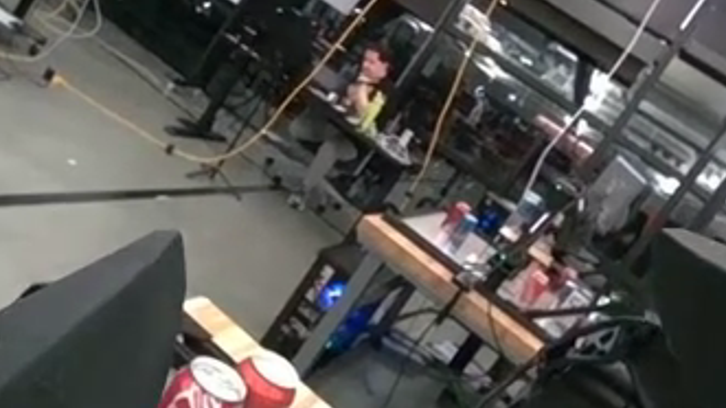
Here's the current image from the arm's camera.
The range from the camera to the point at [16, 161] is 10ft.
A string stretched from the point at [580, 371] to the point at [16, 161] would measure 10ft.
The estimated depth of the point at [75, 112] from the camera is 13ft.
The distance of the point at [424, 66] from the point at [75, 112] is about 7ft.
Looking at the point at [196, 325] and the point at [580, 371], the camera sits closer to the point at [580, 371].
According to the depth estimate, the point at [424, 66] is 15ft from the camera.
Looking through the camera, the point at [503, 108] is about 15ft away.
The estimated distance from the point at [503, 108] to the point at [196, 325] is 13ft.
